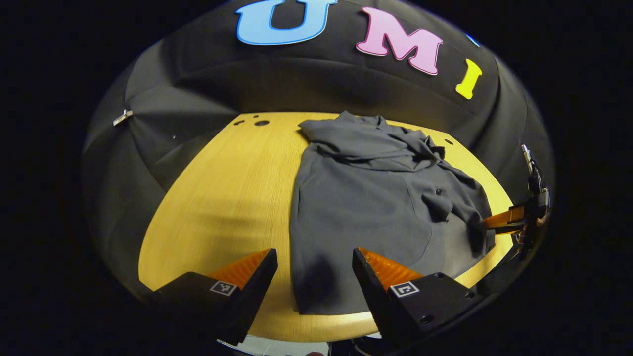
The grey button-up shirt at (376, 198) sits 0.26m from the camera.
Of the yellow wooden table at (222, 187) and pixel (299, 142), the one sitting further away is pixel (299, 142).
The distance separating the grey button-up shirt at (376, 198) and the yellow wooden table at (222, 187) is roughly 0.28m.
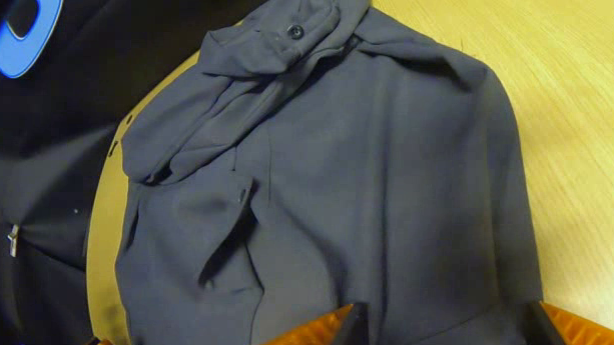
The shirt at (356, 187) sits 0.21m from the camera.
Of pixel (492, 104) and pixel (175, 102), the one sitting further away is pixel (175, 102).
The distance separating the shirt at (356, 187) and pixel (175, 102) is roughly 0.26m.
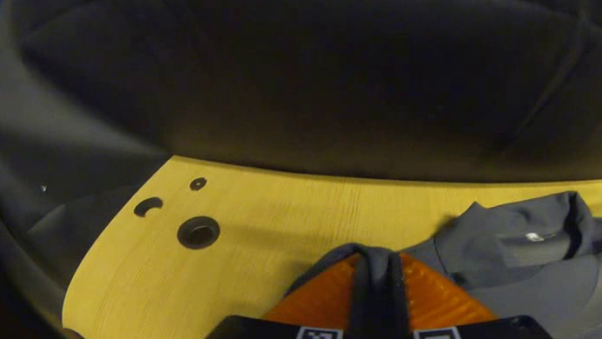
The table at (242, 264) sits 0.26m from the camera.
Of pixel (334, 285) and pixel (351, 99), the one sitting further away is pixel (351, 99).
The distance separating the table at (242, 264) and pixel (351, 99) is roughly 0.20m.
